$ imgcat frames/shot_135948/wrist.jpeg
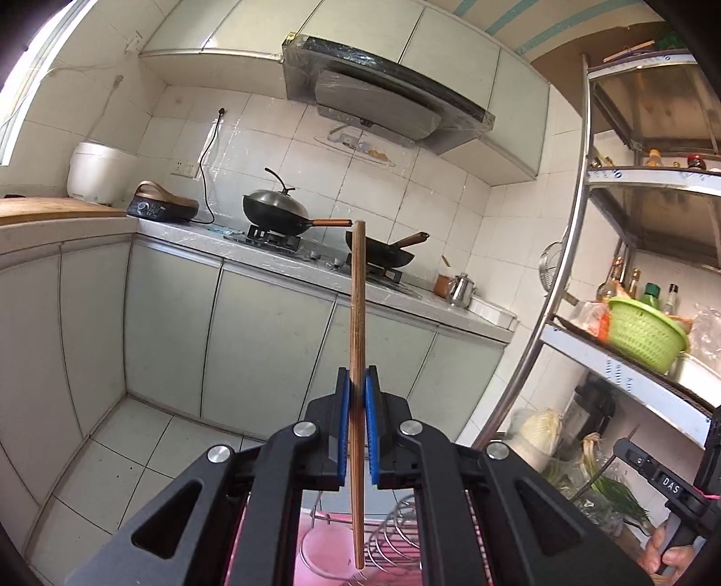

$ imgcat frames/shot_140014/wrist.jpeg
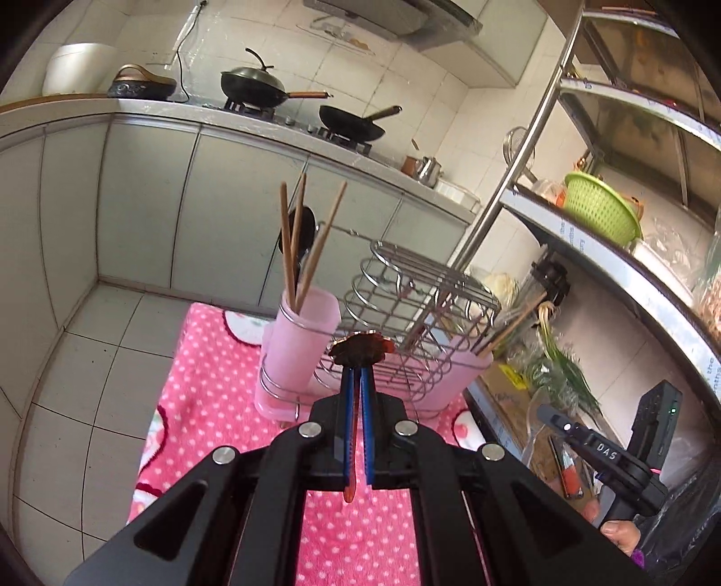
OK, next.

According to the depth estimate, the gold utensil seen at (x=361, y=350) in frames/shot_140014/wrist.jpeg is 11.4 cm from the camera.
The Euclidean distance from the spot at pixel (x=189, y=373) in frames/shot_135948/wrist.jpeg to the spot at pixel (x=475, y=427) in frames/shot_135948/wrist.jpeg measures 125.5 cm.
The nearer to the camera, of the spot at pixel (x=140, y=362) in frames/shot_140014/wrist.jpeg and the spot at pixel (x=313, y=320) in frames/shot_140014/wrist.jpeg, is the spot at pixel (x=313, y=320) in frames/shot_140014/wrist.jpeg.
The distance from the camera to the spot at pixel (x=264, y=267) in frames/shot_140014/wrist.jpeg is 105.3 cm.
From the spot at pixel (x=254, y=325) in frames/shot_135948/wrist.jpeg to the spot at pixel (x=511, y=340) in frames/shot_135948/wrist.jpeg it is 105.3 cm.
